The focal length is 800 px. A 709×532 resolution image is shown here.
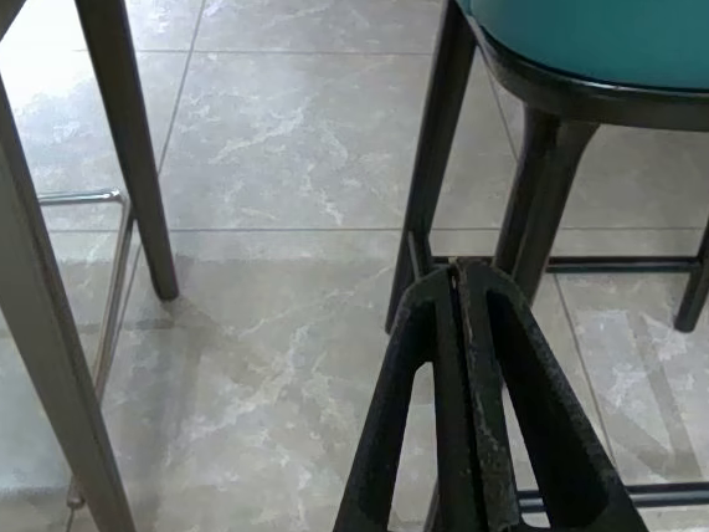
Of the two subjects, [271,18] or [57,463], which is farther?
[271,18]

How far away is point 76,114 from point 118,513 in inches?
37.46

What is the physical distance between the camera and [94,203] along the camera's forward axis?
124.6 cm

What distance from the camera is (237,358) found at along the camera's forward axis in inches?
40.73

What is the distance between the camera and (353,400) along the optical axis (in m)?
0.985

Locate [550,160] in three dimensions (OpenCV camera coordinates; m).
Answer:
(0.128, -0.068, 0.523)

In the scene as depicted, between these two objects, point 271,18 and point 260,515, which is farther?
point 271,18

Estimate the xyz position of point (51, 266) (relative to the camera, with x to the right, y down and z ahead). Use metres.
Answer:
(-0.210, 0.001, 0.569)

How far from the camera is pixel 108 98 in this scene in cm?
90.8

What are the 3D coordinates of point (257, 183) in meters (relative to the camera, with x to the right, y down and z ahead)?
(-0.157, -0.133, 1.334)

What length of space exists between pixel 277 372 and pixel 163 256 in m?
0.216

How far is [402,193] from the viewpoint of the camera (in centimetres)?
132.5

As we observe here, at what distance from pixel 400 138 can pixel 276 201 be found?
0.948 feet

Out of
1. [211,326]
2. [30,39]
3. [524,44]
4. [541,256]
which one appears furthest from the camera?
[30,39]

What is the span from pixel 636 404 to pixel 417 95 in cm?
81.0

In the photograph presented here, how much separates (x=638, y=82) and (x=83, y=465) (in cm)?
52.6

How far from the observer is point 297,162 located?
4.557ft

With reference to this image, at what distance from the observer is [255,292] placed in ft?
3.719

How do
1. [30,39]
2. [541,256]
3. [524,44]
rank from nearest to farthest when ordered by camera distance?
[524,44] < [541,256] < [30,39]

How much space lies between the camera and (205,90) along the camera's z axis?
61.90 inches

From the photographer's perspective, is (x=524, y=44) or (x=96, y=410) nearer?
(x=524, y=44)

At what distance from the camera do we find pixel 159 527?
0.843 m

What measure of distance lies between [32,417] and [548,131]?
0.723 meters
